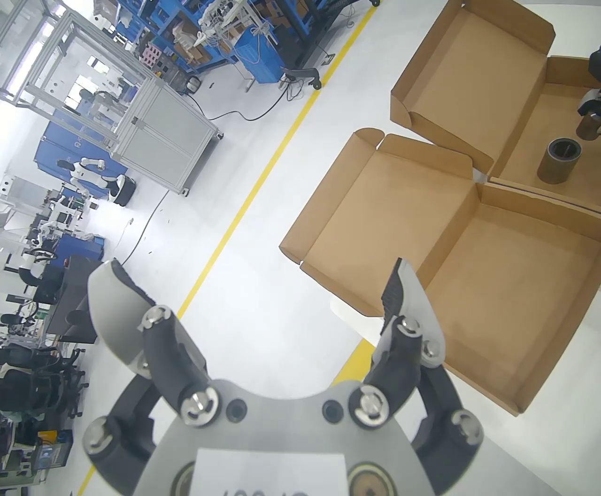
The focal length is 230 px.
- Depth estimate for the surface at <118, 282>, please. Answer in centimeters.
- 8.9cm, roughly.
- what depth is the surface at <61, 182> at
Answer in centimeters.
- 396.1cm, roughly.
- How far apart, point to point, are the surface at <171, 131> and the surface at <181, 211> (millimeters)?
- 777mm or so.
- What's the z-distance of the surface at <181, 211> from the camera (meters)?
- Maybe 2.389m.
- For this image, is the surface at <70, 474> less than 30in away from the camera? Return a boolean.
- false
